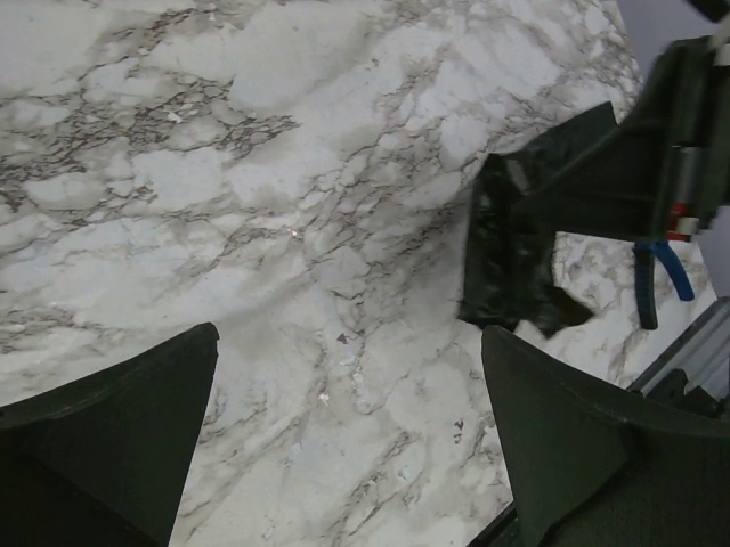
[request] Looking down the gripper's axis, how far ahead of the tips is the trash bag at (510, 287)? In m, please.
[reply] 0.102 metres forward.
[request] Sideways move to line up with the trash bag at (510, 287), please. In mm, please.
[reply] 100 millimetres right.
